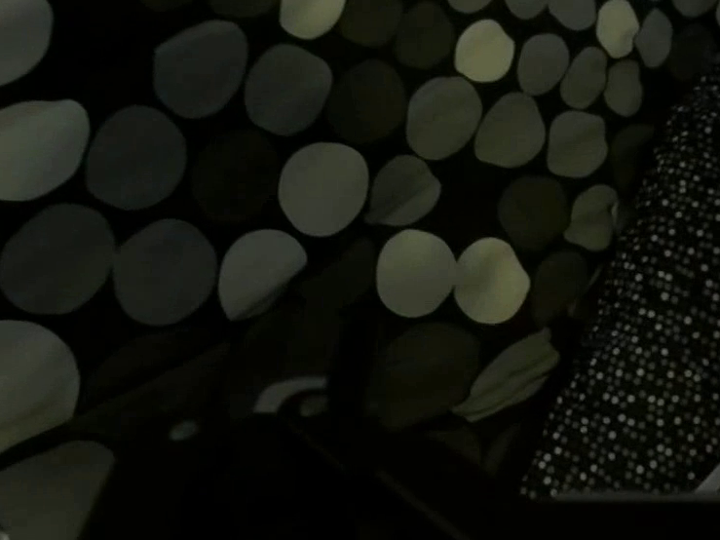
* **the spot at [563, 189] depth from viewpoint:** 481mm.
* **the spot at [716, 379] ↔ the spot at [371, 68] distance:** 282mm.
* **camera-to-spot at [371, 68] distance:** 427mm.
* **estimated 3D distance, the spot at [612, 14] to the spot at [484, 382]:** 273mm.
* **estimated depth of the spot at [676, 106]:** 498mm.
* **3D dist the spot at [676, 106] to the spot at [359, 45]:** 244mm.
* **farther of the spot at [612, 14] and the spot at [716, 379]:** The spot at [612, 14].
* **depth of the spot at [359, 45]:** 422mm.
